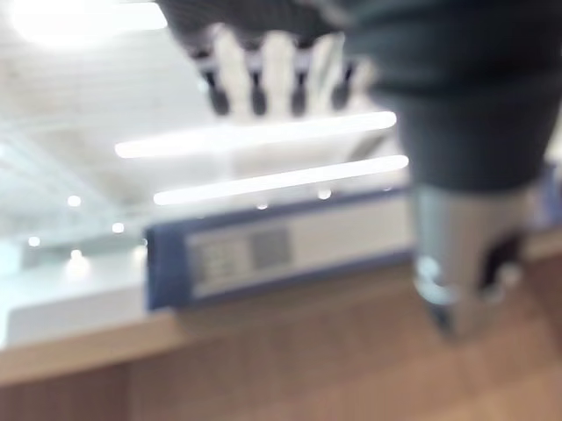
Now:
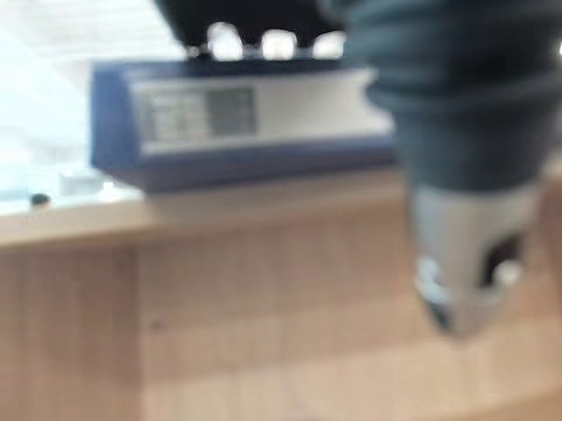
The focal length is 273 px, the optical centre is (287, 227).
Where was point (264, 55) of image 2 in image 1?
[316, 196]
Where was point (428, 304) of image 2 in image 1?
on the gripper
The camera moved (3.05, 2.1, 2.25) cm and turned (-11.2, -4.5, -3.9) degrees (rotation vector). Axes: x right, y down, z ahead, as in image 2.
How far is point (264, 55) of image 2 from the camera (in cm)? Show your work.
Match in image 1: (316, 196)
Lens distortion: small
With the camera's turn undone = (316, 196) rotated by (11.2, 4.5, 3.9) degrees = (344, 142)
Parallax in y = 142 - 55 = 87 px
Pixels from centre = 142 - 227 = -85 px
Depth = (focal length * move down - pixels from centre * move ahead) / parallax = (273 * 2.1 - (-85) * 2.25) / 87 = (573.3 - (-191.25)) / 87 = 764.55 / 87 = 8.8 cm
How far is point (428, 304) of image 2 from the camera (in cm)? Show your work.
Match in image 1: it moves with the camera, so can't triangulate
Estimated depth: about 7.4 cm
